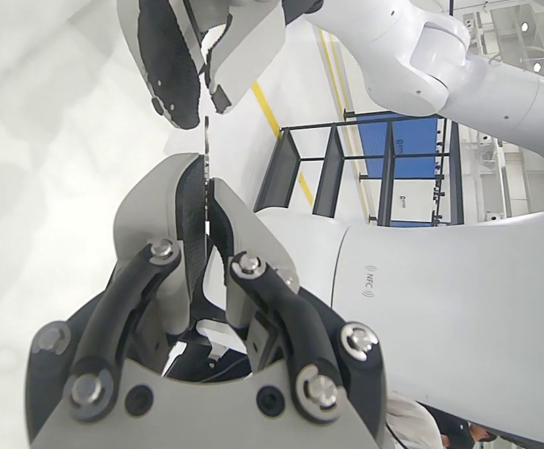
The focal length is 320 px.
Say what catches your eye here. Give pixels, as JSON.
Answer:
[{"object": "key", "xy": [207, 147]}]

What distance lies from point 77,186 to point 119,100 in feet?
0.306

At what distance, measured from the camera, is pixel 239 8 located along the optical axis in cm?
12.4

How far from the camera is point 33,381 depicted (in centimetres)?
6.1

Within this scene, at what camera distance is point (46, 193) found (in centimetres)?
21.4

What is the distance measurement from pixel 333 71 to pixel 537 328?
4.201 metres

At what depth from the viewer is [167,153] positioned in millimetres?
350

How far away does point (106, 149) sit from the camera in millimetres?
263

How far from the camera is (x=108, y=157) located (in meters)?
0.266

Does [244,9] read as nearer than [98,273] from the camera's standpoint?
Yes

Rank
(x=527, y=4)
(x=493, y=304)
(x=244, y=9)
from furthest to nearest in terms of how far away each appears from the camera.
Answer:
1. (x=527, y=4)
2. (x=493, y=304)
3. (x=244, y=9)

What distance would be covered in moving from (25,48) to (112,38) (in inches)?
3.45

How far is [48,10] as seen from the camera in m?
0.188

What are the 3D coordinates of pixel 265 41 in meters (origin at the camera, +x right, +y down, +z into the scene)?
(-0.002, -0.078, 0.127)

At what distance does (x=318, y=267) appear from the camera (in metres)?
0.432

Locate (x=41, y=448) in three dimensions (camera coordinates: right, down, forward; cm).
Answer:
(-4.1, 4.1, 5.2)

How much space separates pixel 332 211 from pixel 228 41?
213.1cm

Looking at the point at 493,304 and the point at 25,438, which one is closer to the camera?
the point at 25,438
